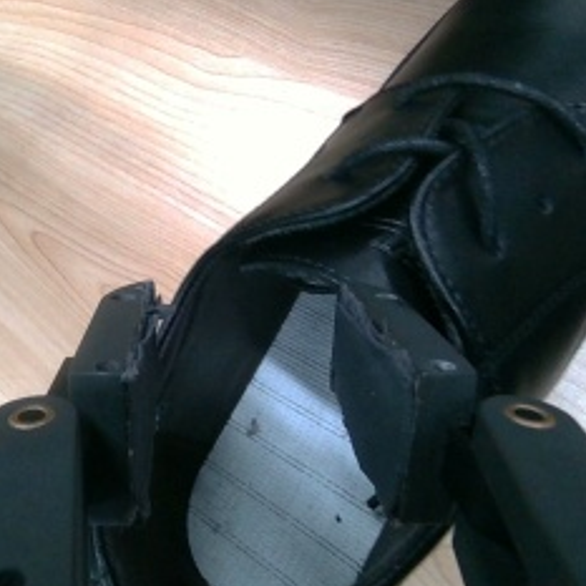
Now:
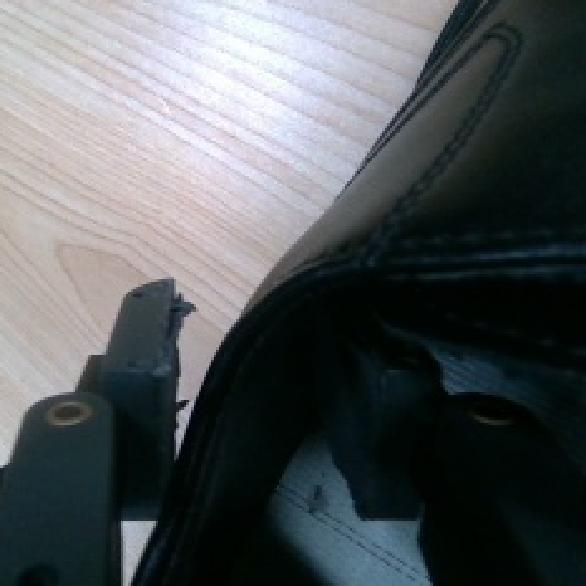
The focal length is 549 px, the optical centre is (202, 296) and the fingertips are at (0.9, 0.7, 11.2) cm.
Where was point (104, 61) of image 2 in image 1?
[140, 165]
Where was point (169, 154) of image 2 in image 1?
[179, 224]
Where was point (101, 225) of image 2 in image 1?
[131, 271]
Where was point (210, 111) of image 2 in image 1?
[207, 197]
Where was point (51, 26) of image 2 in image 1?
[106, 143]
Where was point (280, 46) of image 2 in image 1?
[256, 157]
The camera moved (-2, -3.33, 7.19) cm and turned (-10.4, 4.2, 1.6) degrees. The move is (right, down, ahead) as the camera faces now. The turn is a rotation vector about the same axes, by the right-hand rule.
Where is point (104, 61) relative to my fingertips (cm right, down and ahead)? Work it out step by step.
Same point in image 1: (140, 165)
Lens distortion: small
Corrected for the turn = (140, 165) rotated by (10.4, -4.2, -1.6) degrees = (88, 54)
Disparity in x = 88 − 104 = -16 px
Pixels from centre = 88 − 202 = -114 px
Depth = (focal length × move right − pixels from centre × move ahead) ÷ disparity = (549 × (-2) − (-114) × 7.19) ÷ (-16) = (-1098 − (-819.66)) ÷ (-16) = -278.34 ÷ (-16) = 17.4 cm
Right of the camera = (x − centre x) × depth ÷ focal length = (104 − 202) × 17.4 ÷ 549 = -3.1 cm
Down from the camera = (y − centre y) × depth ÷ focal length = (61 − 296) × 17.4 ÷ 549 = -7.4 cm
Offset = (right, down, depth) − fingertips = (-3.1, -7.4, 17.4) − (0.9, 0.7, 11.2) = (-4.0, -8.1, 6.2) cm
Between the fingers? no
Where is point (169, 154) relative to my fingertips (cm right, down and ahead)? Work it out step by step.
Same point in image 1: (179, 224)
Lens distortion: small
Corrected for the turn = (179, 224) rotated by (10.4, -4.2, -1.6) degrees = (133, 119)
Disparity in x = 133 − 169 = -36 px
Pixels from centre = 133 − 202 = -69 px
Depth = (focal length × move right − pixels from centre × move ahead) ÷ disparity = (549 × (-2) − (-69) × 7.19) ÷ (-36) = (-1098 − (-496.11)) ÷ (-36) = -601.89 ÷ (-36) = 16.7 cm
Right of the camera = (x − centre x) × depth ÷ focal length = (169 − 202) × 16.7 ÷ 549 = -1.0 cm
Down from the camera = (y − centre y) × depth ÷ focal length = (154 − 296) × 16.7 ÷ 549 = -4.3 cm
Offset = (right, down, depth) − fingertips = (-1.0, -4.3, 16.7) − (0.9, 0.7, 11.2) = (-1.9, -5.0, 5.5) cm
Between the fingers? no
